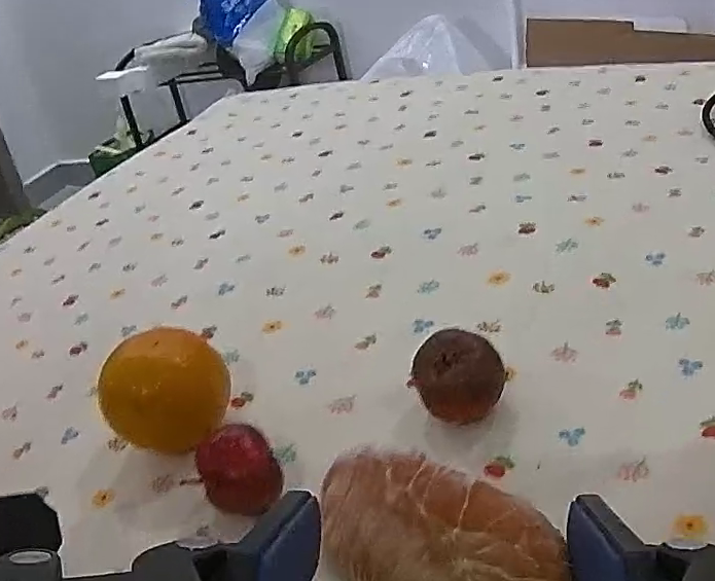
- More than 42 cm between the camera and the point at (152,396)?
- no
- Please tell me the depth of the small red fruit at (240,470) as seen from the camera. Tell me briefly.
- Around 18.8 cm.
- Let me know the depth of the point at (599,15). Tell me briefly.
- Somewhere near 151.4 cm.
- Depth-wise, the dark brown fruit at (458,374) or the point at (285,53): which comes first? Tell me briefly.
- The dark brown fruit at (458,374) is in front.
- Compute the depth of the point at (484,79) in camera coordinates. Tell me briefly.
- Somewhere near 45.6 cm.
